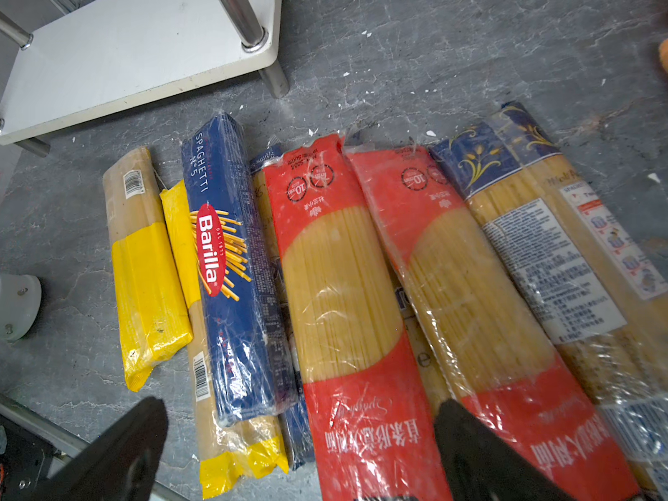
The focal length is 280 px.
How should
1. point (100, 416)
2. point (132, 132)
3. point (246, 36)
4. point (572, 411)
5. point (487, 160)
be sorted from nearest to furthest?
point (572, 411) < point (487, 160) < point (246, 36) < point (100, 416) < point (132, 132)

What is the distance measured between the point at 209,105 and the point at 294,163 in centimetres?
21.4

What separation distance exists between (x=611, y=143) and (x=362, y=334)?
0.246 metres

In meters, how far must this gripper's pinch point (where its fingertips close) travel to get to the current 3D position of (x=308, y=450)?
0.153

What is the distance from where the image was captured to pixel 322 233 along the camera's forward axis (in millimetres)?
223

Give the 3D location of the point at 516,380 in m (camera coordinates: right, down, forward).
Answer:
(0.108, 0.073, 0.184)

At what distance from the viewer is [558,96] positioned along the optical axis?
0.270 m

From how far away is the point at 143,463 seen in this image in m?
0.076

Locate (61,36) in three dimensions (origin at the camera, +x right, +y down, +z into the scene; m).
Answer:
(-0.431, -0.318, 0.393)

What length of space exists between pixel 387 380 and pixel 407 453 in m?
0.038

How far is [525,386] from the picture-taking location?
0.182 m

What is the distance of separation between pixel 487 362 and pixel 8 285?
0.548 m

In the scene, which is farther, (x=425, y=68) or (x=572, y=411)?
(x=425, y=68)

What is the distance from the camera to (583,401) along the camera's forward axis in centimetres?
18.6

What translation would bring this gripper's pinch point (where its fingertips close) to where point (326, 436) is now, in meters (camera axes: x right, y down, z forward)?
(0.006, 0.067, 0.096)

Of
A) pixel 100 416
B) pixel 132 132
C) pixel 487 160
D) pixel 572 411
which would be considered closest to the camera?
pixel 572 411

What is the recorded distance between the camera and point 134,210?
31.1 cm

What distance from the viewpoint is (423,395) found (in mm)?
189

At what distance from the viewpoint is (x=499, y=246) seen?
22.5 centimetres

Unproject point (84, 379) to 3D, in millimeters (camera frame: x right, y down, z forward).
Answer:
(-309, 150, 312)

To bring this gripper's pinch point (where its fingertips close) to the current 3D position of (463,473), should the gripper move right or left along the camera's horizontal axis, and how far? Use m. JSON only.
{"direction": "right", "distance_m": 0.049}

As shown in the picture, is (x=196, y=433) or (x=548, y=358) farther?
(x=196, y=433)

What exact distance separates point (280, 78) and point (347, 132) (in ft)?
0.341

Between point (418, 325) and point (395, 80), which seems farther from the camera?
point (395, 80)

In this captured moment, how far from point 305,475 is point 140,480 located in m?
0.204

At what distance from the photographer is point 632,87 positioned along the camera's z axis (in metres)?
0.259

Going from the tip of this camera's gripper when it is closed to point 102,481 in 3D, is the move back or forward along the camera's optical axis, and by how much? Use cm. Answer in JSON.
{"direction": "back", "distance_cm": 3.4}
